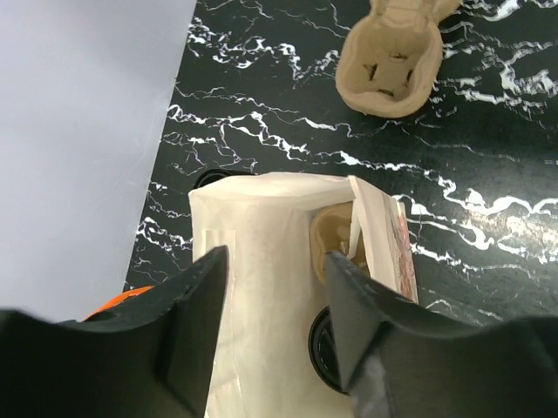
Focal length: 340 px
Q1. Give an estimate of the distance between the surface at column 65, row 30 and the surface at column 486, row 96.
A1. 0.520 meters

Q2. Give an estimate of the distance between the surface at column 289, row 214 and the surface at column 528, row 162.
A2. 0.266 meters

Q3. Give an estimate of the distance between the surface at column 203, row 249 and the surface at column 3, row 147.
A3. 0.349 meters

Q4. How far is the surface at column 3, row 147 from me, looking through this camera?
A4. 0.407 meters

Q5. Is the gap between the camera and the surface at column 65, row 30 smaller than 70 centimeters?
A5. Yes

